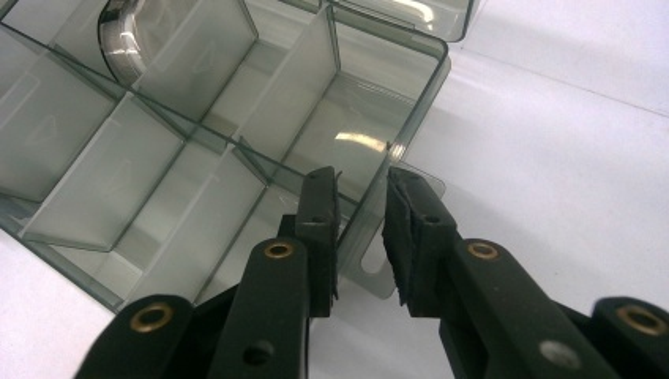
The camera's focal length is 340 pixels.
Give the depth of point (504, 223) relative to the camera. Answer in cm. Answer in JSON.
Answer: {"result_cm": 13.6}
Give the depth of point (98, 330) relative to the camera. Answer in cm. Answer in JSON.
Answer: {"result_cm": 14.4}
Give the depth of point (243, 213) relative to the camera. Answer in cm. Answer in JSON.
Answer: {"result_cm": 14.5}
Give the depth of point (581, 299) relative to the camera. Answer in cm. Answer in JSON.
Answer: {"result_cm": 12.5}
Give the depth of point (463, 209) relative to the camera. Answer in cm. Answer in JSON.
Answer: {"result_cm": 14.0}
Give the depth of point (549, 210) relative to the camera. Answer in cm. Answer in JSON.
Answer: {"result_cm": 13.5}
